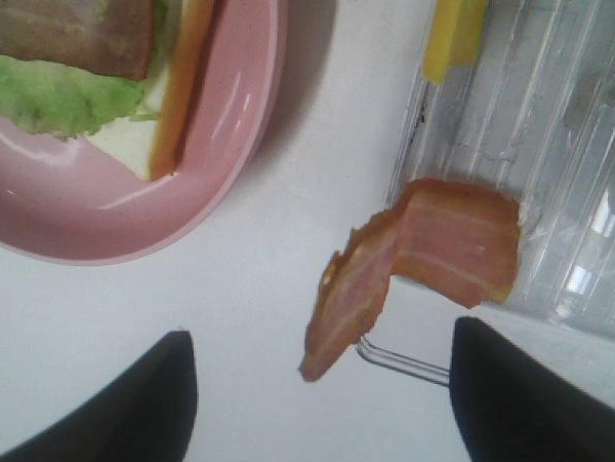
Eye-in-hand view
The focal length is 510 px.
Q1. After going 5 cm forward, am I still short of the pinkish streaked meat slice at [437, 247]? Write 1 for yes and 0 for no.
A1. 1

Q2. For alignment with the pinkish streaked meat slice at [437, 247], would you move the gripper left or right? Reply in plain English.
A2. Right.

